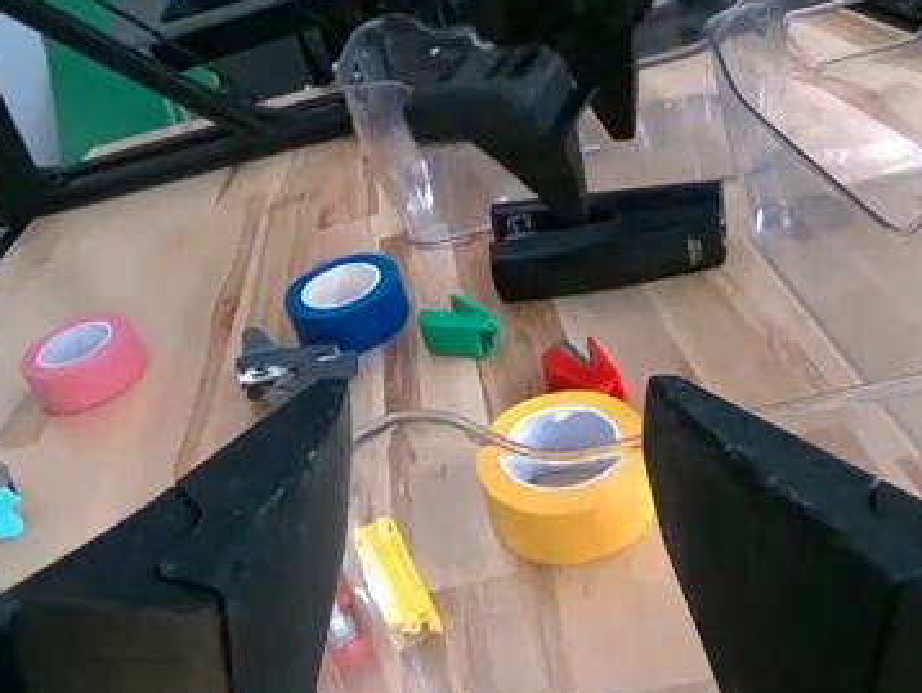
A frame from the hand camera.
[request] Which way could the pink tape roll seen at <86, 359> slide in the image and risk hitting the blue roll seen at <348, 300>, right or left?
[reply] right
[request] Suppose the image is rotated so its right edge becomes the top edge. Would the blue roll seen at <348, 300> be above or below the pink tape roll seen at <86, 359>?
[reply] above
